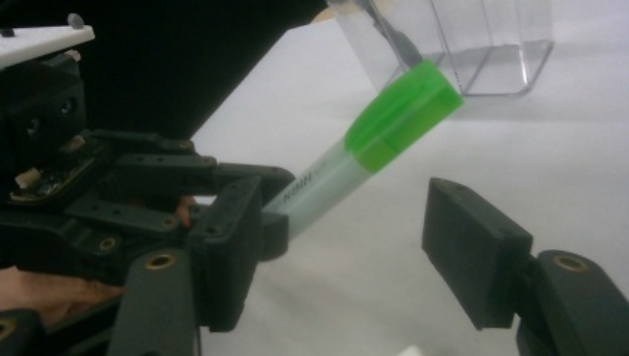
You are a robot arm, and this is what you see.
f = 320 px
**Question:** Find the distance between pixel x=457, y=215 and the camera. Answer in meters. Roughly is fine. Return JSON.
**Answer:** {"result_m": 0.08}

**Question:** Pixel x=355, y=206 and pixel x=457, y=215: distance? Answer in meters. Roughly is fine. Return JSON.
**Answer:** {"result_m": 0.15}

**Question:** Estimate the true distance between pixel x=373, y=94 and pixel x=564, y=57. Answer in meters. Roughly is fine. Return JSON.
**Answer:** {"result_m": 0.15}

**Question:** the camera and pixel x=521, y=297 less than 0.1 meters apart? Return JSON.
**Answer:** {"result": true}

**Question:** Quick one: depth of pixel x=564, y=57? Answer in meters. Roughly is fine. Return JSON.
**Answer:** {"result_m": 0.22}

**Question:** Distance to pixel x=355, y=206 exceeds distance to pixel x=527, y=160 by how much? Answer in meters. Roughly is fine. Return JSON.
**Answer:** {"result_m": 0.05}

